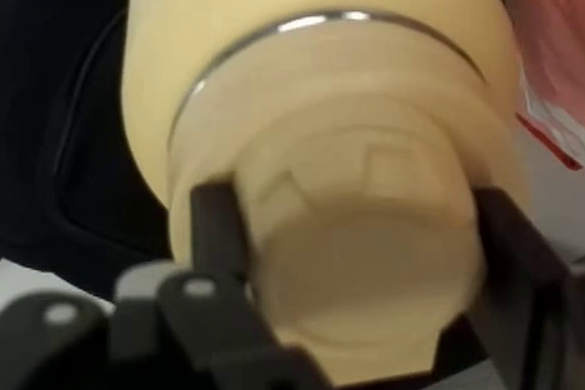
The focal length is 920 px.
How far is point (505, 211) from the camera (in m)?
0.15
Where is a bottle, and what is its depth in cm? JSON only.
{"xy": [318, 74], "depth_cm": 16.9}
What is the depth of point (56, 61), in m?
0.36
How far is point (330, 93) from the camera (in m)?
0.17
